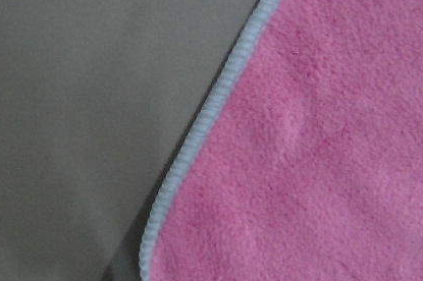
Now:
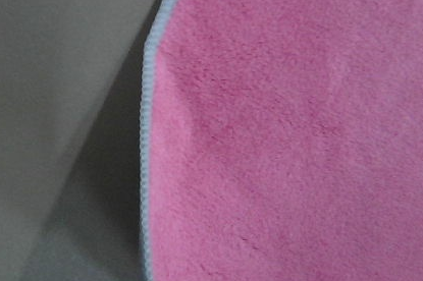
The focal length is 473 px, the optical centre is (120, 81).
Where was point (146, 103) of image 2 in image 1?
moved
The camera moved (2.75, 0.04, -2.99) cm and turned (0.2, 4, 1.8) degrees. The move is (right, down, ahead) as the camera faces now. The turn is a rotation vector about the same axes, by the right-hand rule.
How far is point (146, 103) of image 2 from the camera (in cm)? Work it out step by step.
Match in image 1: it moved, so can't triangulate
Depth by eye ≈ 20.1 cm
